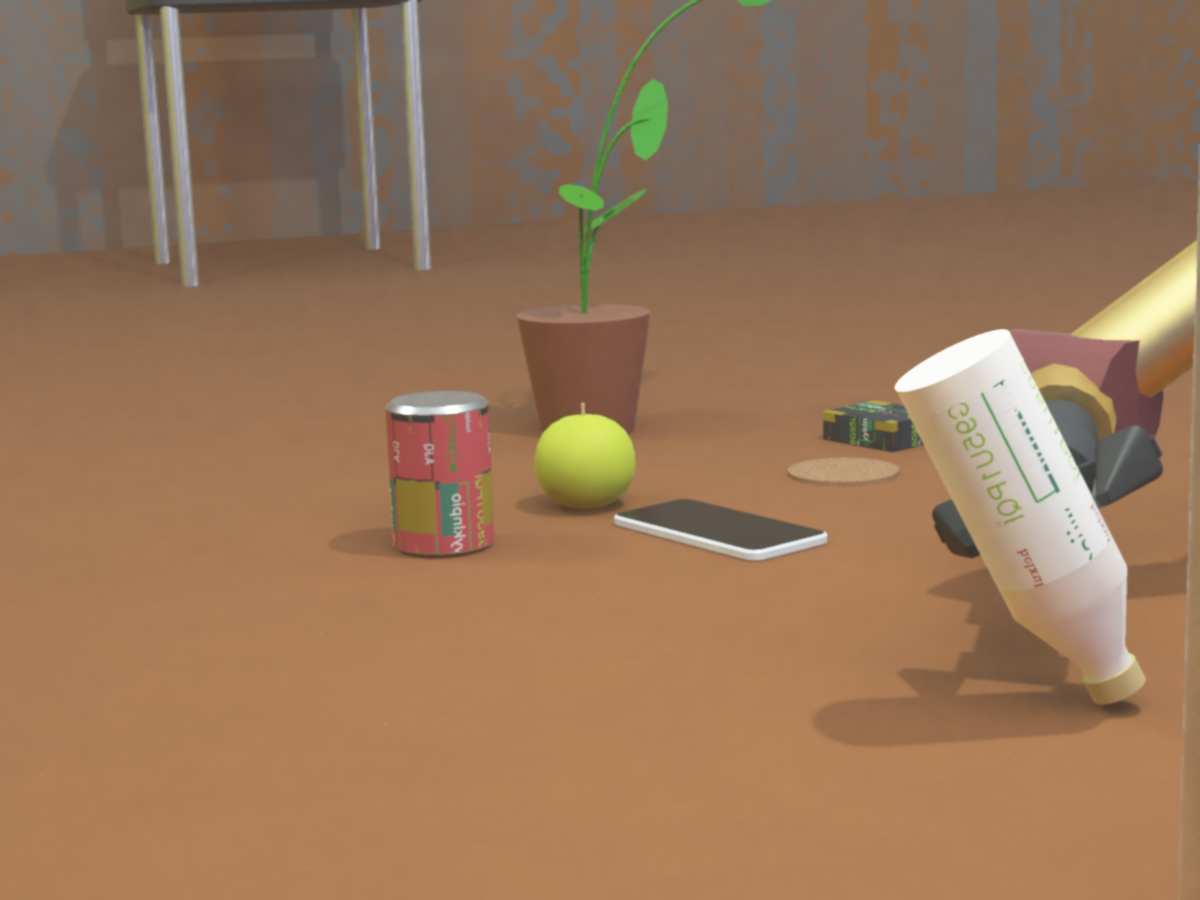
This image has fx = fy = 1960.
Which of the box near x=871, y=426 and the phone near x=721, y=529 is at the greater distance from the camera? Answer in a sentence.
I'd go with the box.
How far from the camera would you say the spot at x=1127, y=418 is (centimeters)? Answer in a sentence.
It's roughly 120 cm from the lens.
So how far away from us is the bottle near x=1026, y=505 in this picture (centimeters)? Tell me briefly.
99 cm from the camera.
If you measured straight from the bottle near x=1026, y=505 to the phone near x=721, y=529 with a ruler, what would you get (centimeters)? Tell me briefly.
45 cm
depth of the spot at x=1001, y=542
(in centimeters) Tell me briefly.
About 101 cm.
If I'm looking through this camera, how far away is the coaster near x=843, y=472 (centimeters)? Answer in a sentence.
It's 161 cm away.
